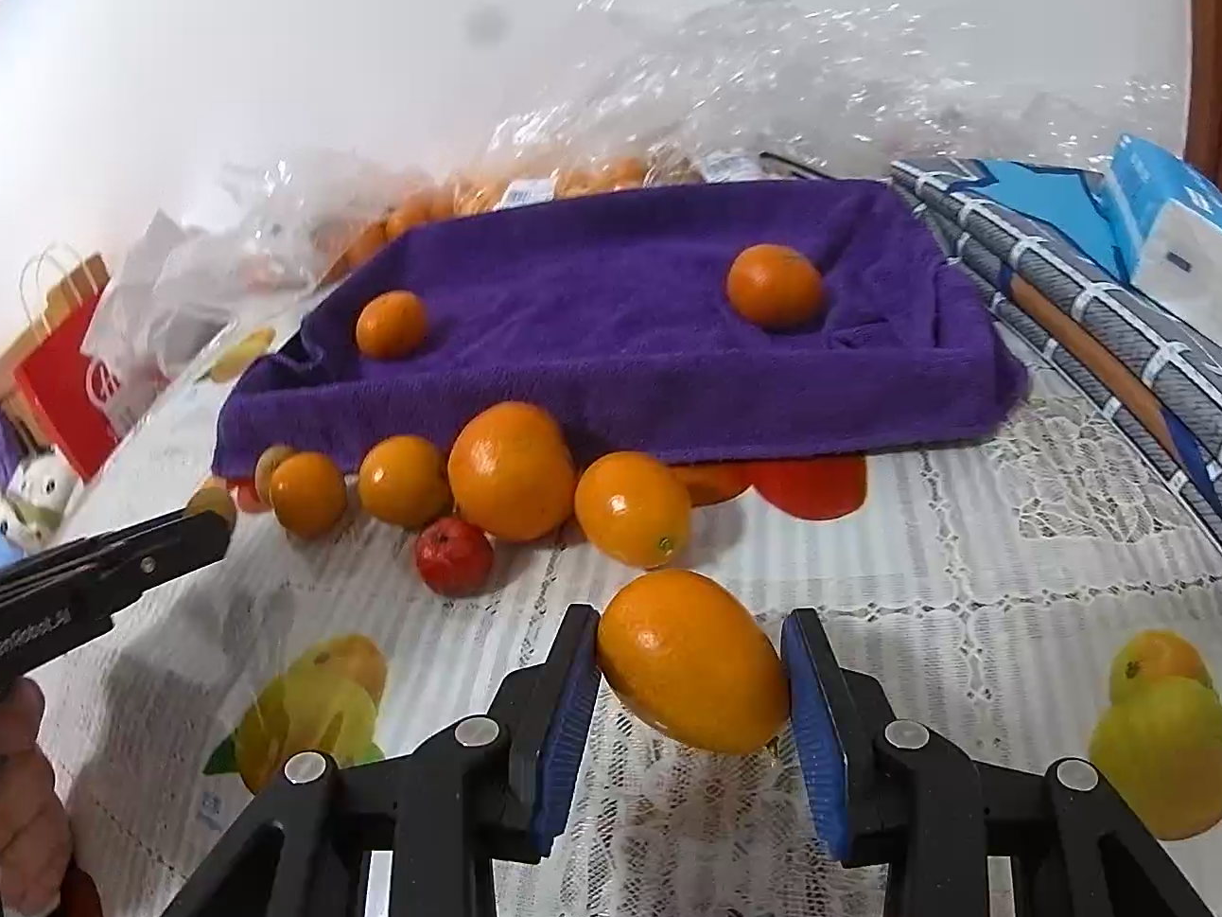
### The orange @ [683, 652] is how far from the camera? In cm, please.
Roughly 9.7 cm.

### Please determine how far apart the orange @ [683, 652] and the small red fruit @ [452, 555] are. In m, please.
They're about 0.094 m apart.

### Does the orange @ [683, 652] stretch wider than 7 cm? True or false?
false

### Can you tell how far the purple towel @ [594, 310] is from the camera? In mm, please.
That's 283 mm.

